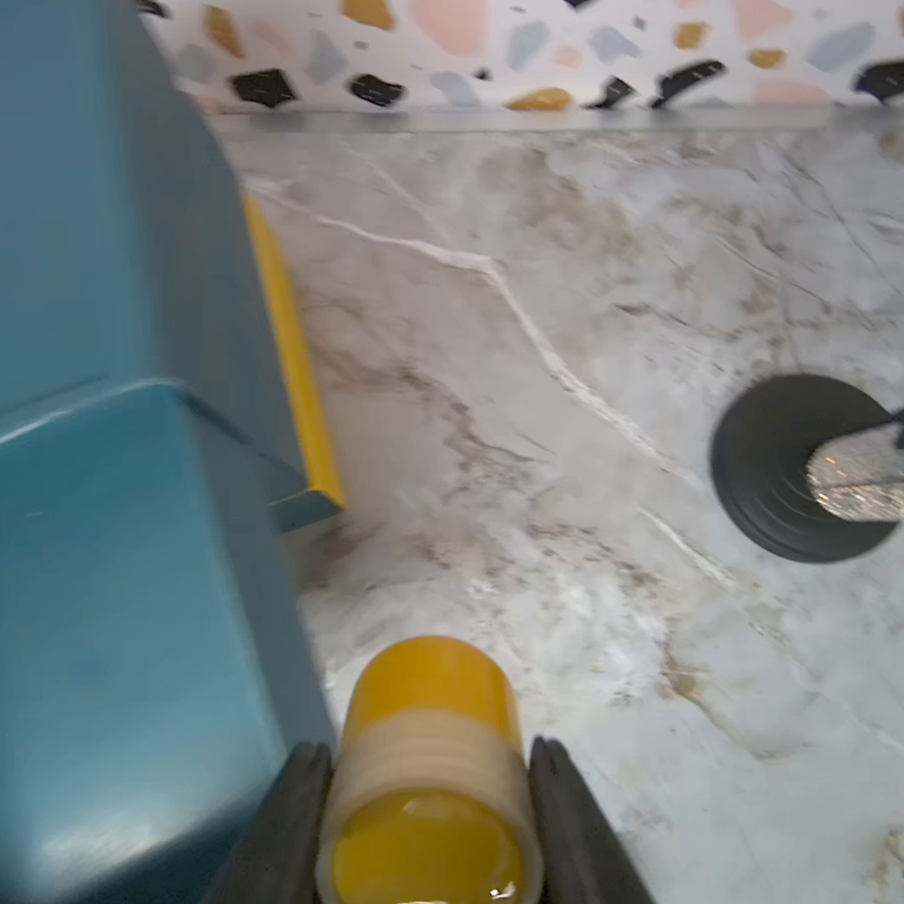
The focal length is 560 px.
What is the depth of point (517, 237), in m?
0.425
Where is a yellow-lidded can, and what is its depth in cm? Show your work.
Position in the image: (428, 870)
Opposite edges: (329, 793), (530, 796)
Size in the image = √((530 - 329)² + (796 - 793)²) = 201 px
Physical size ≈ 2.8 cm
Distance from the camera = focal length · physical size / size in the image = 560 · 2.8 / 201 = 7.8 cm
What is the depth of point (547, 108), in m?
0.474
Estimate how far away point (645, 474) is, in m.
0.369
